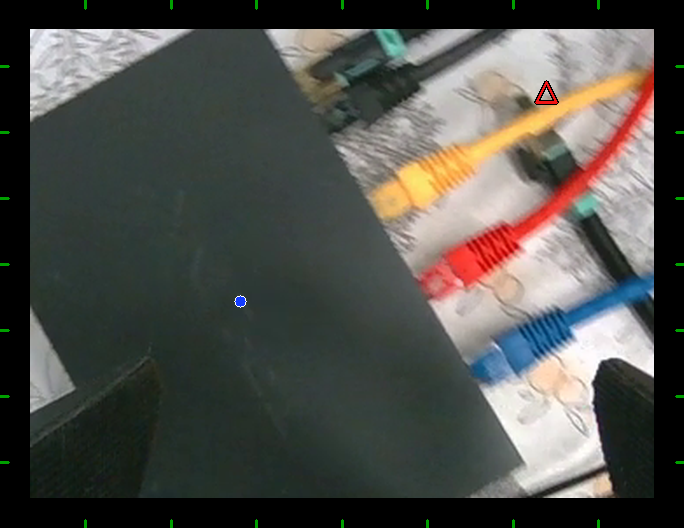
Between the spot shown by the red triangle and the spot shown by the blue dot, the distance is 12.1cm.
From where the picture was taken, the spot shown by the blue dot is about 21.7cm away.
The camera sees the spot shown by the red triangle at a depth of 24.5cm.
